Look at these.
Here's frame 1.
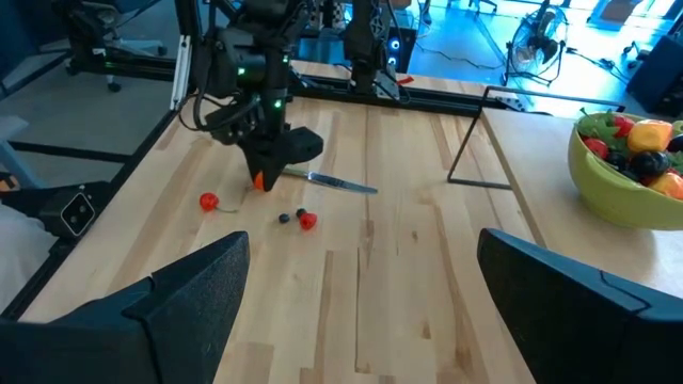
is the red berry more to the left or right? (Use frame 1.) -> left
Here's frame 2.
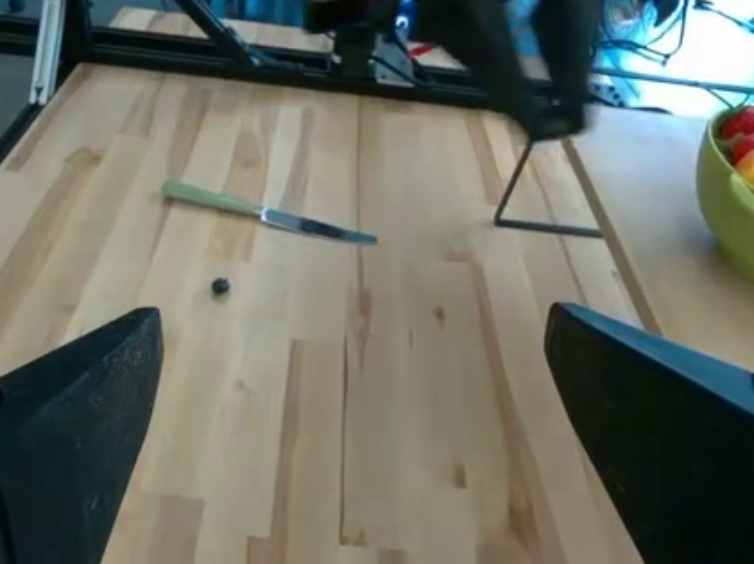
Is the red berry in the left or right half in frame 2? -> right
